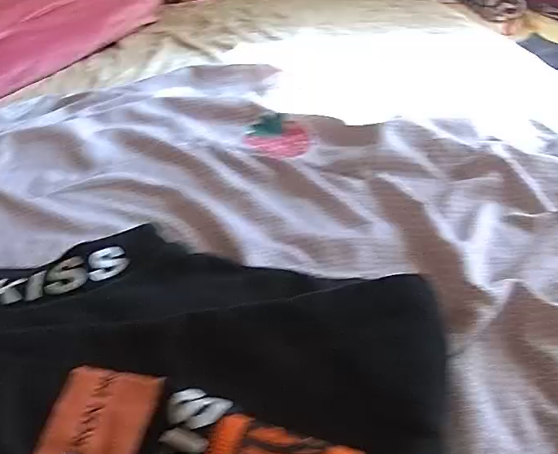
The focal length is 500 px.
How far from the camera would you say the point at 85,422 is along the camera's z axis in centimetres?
17.1

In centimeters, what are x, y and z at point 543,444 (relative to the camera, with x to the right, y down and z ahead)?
(11.8, 8.0, 17.6)

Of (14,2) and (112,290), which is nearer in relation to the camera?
(112,290)

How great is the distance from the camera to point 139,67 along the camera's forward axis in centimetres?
73.3

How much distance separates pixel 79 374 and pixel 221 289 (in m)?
0.082

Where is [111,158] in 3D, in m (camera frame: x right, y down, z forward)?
(-0.132, -0.059, 0.387)

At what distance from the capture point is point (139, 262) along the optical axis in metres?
0.258

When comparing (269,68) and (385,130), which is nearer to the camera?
(385,130)

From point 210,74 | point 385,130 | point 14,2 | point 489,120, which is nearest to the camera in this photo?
point 385,130

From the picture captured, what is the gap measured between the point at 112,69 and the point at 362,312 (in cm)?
67.6

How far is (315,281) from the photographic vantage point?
23.9 cm

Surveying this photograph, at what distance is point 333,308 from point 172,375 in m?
0.074

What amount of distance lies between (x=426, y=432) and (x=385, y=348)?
3.7 centimetres

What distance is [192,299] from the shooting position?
237 millimetres

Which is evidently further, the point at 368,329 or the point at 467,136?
the point at 467,136

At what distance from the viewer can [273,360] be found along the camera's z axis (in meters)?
0.198

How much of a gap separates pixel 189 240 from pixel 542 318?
20.3 centimetres

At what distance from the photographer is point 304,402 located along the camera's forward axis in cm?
18.4

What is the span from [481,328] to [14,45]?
0.855m

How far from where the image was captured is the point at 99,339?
0.703 ft

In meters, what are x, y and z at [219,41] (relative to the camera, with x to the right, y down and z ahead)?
(-0.085, -0.322, 0.821)

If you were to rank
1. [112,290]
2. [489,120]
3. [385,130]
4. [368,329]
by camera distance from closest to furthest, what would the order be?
[368,329] → [112,290] → [385,130] → [489,120]

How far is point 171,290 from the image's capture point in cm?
24.3
